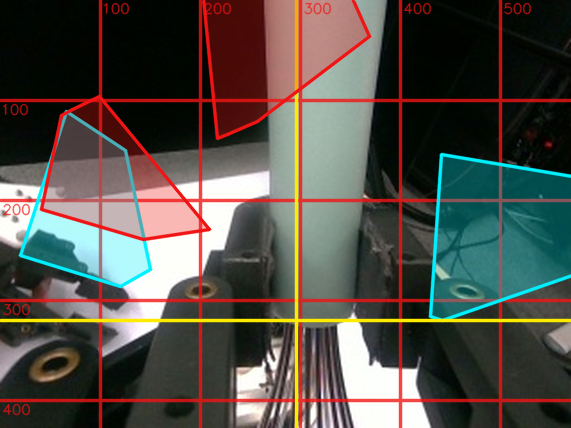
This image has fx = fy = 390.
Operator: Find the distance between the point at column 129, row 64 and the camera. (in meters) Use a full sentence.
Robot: The camera sees the point at column 129, row 64 at a depth of 1.16 m.
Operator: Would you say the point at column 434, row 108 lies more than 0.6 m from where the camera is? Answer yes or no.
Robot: yes
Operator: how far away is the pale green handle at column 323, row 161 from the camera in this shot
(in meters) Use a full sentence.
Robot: The distance between the lens and the pale green handle at column 323, row 161 is 0.08 m.
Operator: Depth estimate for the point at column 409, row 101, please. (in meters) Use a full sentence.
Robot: The image puts the point at column 409, row 101 at a depth of 1.37 m.
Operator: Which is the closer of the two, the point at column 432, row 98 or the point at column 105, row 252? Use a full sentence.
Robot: When the point at column 432, row 98 and the point at column 105, row 252 are compared by distance to the camera, the closer is the point at column 105, row 252.
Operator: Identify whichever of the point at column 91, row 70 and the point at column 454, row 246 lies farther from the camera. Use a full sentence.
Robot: Measured from the camera, the farther of the point at column 91, row 70 and the point at column 454, row 246 is the point at column 454, row 246.
